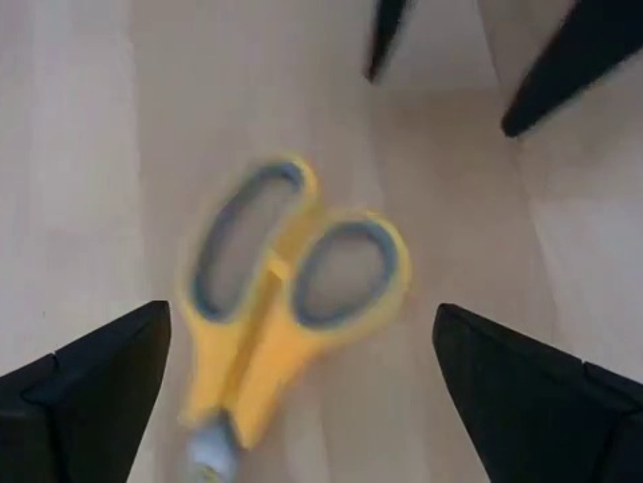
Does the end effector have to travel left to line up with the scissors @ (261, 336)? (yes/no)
Yes
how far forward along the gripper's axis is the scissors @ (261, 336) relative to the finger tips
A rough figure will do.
30 mm along the approach axis.
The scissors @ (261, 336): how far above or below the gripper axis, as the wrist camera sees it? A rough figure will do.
Move 23 mm down.
